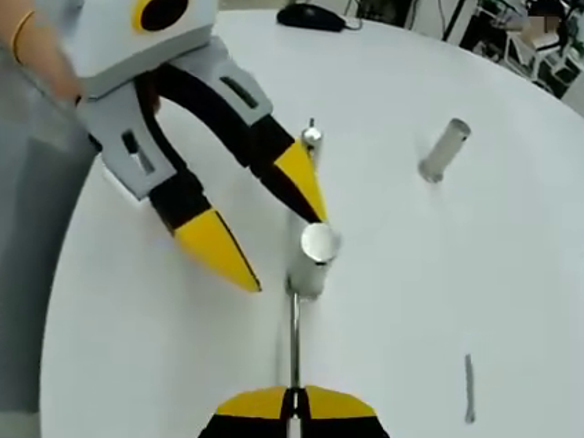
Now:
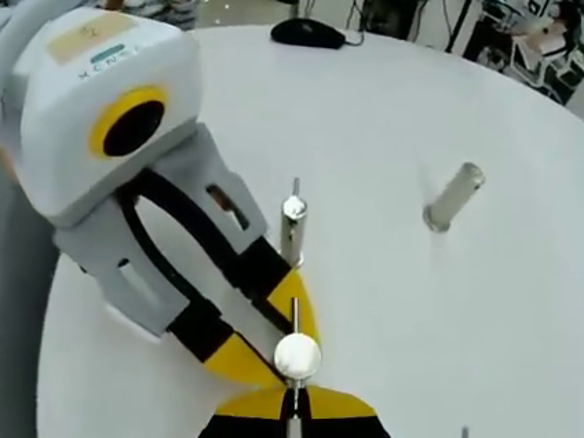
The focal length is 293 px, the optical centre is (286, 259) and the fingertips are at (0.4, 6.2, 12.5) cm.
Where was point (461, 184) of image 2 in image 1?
[450, 137]
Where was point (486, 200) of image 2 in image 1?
[477, 160]
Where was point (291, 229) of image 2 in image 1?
[309, 151]
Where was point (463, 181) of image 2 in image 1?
[452, 134]
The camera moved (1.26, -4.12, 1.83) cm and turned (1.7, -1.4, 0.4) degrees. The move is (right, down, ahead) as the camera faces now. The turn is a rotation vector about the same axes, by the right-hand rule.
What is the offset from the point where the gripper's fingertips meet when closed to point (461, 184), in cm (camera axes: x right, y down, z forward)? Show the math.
In image 1: (450, 137)
Lens distortion: too large to triangulate
Depth: about 17.0 cm
Right of the camera: about 12.0 cm
Down from the camera: about -5.1 cm
Offset = (right, down, depth) - fingertips = (12.0, -5.1, 17.0) - (0.4, 6.2, 12.5) = (11.6, -11.3, 4.5) cm
Would closing now pinch that exact spot? no
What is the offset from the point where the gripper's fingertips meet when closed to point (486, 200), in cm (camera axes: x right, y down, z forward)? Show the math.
In image 1: (477, 160)
Lens distortion: too large to triangulate
Depth: about 23.6 cm
Right of the camera: about 19.8 cm
Down from the camera: about -5.8 cm
Offset = (right, down, depth) - fingertips = (19.8, -5.8, 23.6) - (0.4, 6.2, 12.5) = (19.4, -12.0, 11.1) cm
Would closing now pinch that exact spot? no
